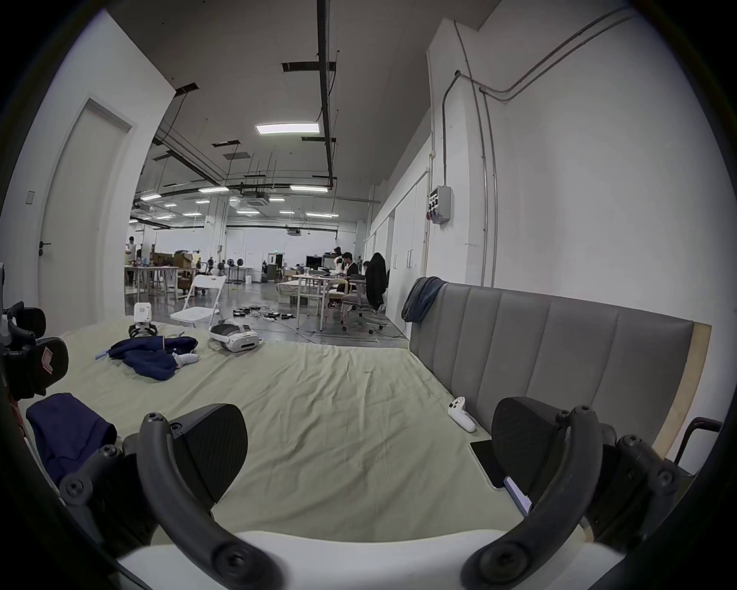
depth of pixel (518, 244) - 1.676 metres
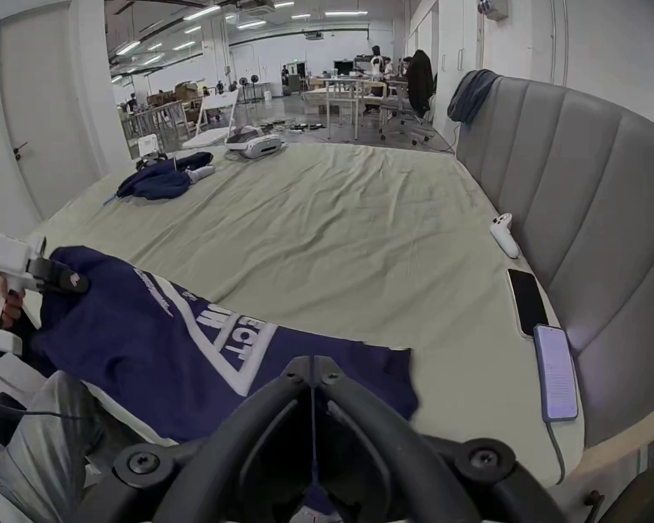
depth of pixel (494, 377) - 0.264 metres
